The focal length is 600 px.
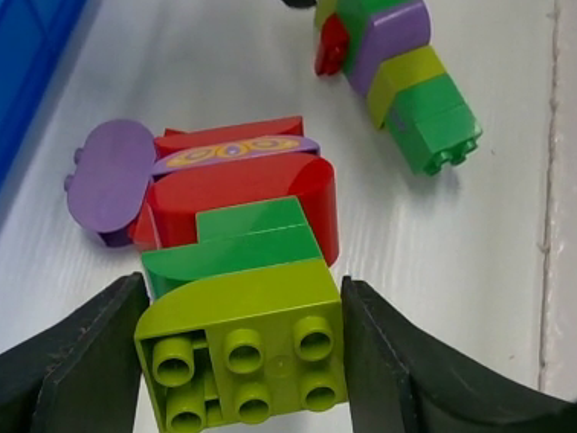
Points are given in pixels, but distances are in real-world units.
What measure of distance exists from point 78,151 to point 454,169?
0.691ft

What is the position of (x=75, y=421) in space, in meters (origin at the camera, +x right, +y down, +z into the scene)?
(-0.034, 0.033, 0.094)

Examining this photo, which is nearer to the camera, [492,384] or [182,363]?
[492,384]

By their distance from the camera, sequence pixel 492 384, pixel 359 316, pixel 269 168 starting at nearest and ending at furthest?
pixel 492 384, pixel 359 316, pixel 269 168

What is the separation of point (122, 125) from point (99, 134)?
0.042 ft

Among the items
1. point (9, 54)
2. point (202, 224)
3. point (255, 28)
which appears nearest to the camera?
point (202, 224)

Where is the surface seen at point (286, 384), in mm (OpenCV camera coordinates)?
(-1, 39, 137)

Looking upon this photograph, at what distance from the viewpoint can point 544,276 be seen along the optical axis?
0.335m

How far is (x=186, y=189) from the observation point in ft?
0.621

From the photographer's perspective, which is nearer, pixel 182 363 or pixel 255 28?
pixel 182 363

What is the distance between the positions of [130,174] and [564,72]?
0.272 metres

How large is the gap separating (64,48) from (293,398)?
0.296 meters

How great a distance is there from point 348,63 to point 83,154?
0.527 feet

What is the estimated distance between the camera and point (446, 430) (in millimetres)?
65

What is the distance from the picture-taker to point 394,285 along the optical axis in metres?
0.327

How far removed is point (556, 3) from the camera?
39.7 centimetres

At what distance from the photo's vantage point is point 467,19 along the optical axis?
39.0 cm

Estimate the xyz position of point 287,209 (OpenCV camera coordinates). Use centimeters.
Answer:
(0.0, -0.2, 17.3)

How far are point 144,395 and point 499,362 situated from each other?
18.5cm

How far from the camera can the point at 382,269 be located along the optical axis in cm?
32.9

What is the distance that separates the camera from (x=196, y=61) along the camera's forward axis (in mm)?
363

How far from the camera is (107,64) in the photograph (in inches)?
14.05

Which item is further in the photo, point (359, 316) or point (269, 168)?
point (269, 168)
